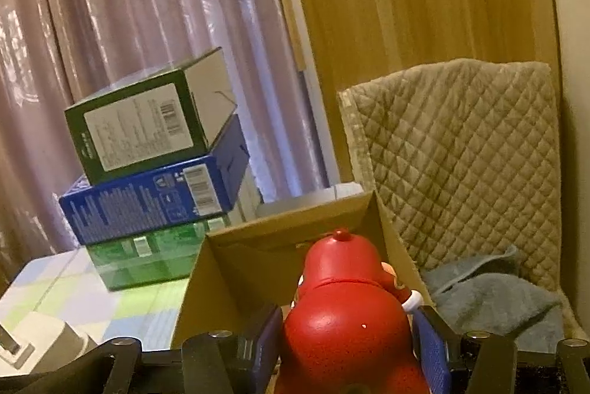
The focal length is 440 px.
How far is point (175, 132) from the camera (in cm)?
56.9
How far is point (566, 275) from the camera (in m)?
1.015
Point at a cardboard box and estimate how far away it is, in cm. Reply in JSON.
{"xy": [154, 119], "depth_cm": 55.6}
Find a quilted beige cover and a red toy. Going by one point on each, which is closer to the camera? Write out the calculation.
Quilted beige cover: at (455, 143), depth ≈ 78.8 cm
Red toy: at (347, 353), depth ≈ 12.0 cm
Comparison: 12.0 < 78.8
Closer to the camera: red toy
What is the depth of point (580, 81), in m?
0.769
